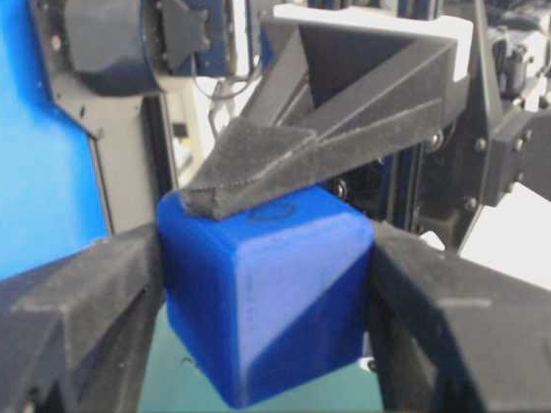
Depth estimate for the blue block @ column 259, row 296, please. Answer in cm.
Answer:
It's 12.0 cm away.
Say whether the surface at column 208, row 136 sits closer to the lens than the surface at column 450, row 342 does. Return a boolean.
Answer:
false
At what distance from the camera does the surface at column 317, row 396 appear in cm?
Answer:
It's 68.4 cm away.
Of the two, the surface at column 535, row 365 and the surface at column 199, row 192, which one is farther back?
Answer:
The surface at column 199, row 192 is further away.
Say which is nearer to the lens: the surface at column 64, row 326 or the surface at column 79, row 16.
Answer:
The surface at column 64, row 326, I think.
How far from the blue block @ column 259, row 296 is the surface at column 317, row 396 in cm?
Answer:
Close to 59.6 cm.
